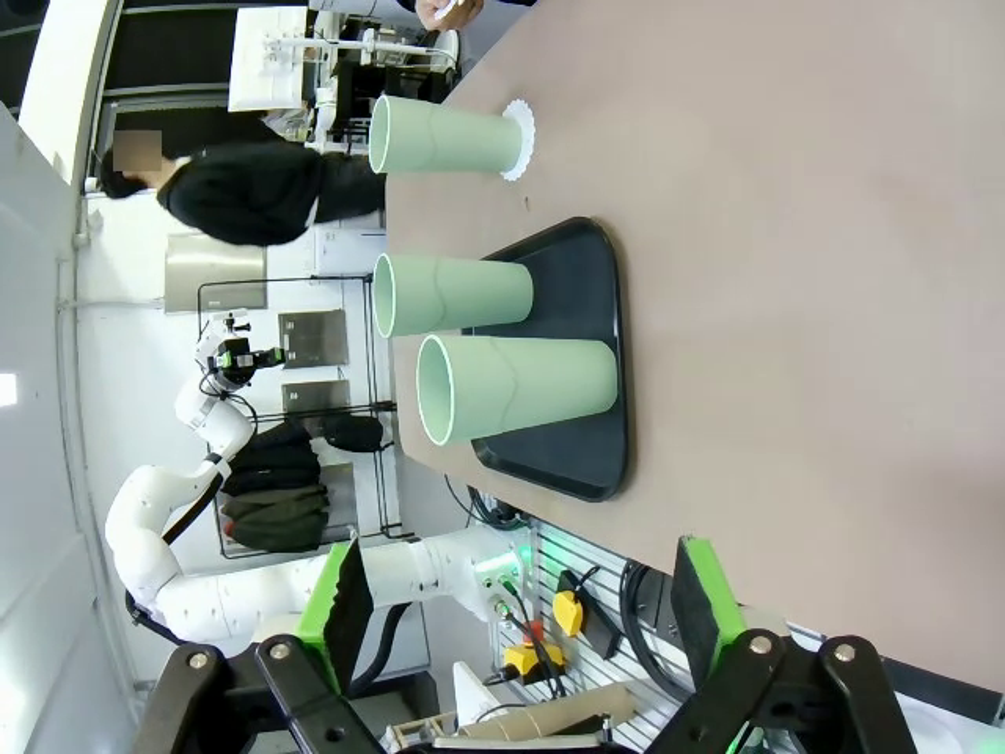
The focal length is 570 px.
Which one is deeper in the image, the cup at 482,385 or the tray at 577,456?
the tray

